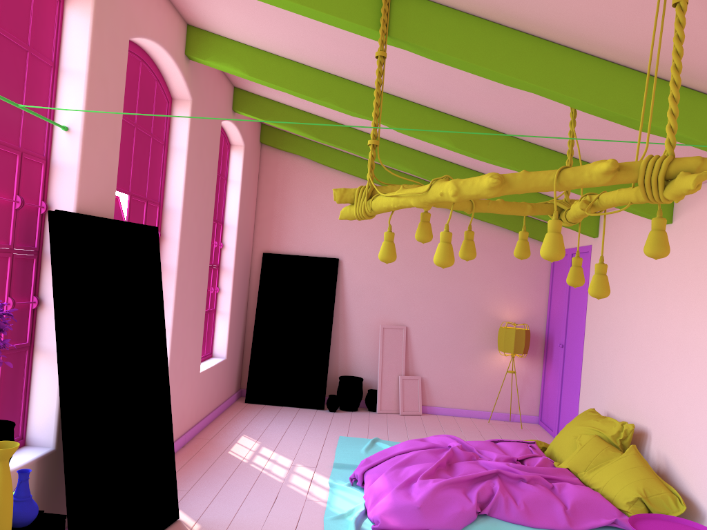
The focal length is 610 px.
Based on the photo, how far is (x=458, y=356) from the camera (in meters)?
9.14

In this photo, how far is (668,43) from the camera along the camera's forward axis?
3.09 meters

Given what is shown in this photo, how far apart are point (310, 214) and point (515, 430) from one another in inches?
169

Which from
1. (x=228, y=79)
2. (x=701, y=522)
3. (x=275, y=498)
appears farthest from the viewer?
(x=228, y=79)

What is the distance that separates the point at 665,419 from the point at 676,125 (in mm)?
3657

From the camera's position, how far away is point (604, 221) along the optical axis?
3.00 meters

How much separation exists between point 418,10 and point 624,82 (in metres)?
1.24

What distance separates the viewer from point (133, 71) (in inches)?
199

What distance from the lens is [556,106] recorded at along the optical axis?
443 centimetres

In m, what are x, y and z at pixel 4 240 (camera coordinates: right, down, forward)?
(-2.00, -0.18, 3.51)

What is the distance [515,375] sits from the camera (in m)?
8.72

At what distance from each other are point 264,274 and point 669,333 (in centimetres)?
563

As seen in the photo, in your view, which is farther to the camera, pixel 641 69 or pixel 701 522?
pixel 701 522

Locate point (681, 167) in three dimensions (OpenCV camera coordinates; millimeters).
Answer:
(1258, -402, 2351)

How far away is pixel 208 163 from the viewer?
663cm

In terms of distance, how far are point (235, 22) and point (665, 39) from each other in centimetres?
339

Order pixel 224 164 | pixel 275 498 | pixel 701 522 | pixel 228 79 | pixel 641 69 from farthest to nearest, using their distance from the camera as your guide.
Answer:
pixel 224 164
pixel 228 79
pixel 275 498
pixel 701 522
pixel 641 69

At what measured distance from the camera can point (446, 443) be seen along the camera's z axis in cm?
592

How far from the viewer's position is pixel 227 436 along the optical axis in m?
7.02

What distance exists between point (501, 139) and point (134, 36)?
3.15 metres

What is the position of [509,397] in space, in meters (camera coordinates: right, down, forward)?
(2.33, 1.87, 9.11)

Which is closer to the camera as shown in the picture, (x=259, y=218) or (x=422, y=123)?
(x=422, y=123)
